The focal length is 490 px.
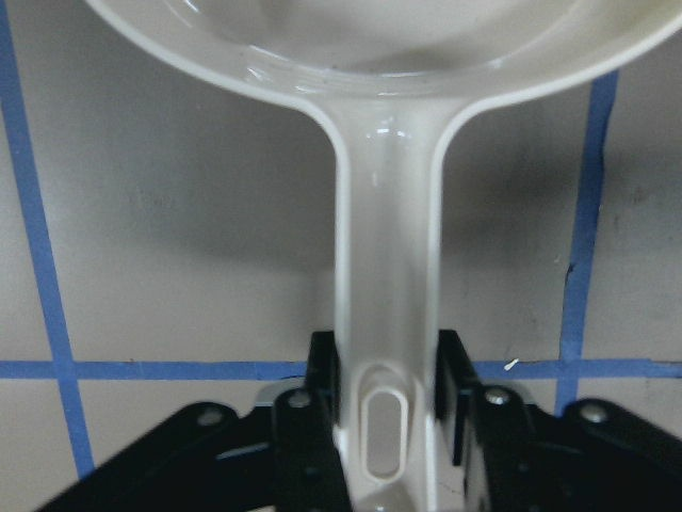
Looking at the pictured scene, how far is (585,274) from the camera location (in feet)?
0.714

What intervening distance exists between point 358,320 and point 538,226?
10.4 centimetres

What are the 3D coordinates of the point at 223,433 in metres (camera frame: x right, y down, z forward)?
(-0.024, 0.036, 0.098)

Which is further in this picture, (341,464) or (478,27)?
(478,27)

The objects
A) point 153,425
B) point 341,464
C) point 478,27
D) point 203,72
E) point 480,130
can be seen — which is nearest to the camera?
point 341,464

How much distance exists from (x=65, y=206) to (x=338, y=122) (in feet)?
0.452

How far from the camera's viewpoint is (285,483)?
0.272 feet

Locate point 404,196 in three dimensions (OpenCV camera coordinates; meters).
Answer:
(0.018, -0.018, 0.154)

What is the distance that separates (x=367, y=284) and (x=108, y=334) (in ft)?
0.457

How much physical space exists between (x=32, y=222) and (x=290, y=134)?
0.396 feet

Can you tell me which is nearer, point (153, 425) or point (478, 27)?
point (478, 27)

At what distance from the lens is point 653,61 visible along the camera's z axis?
0.198m

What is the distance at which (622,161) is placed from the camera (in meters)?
0.207

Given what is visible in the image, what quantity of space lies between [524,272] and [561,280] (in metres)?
0.017

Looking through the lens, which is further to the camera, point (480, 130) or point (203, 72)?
point (480, 130)

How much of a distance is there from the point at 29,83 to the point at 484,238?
0.665 feet

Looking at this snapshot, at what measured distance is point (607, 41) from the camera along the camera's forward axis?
0.151 m

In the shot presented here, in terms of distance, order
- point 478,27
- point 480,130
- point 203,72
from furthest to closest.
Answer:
point 480,130
point 478,27
point 203,72

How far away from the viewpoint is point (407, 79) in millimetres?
180

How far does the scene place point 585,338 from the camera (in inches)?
8.82

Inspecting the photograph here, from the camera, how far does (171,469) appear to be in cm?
8.9

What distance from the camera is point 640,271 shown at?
0.711ft

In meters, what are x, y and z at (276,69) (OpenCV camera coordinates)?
(-0.025, -0.067, 0.179)
